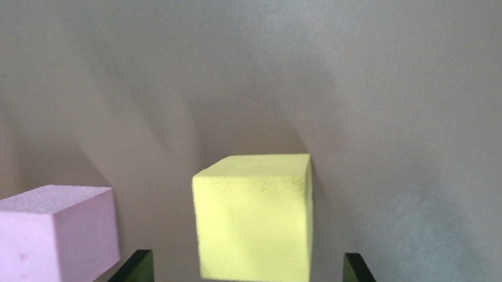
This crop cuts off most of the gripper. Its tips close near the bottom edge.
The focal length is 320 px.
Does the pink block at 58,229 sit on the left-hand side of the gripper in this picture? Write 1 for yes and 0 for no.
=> 1
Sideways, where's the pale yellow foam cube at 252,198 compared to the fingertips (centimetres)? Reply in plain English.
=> The left/right gap between the gripper fingers and the pale yellow foam cube at 252,198 measures 0.2 cm to the right.
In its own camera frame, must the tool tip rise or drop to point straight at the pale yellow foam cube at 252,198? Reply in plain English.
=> For the jaws to point directly at the pale yellow foam cube at 252,198, the camera frame direction is up.
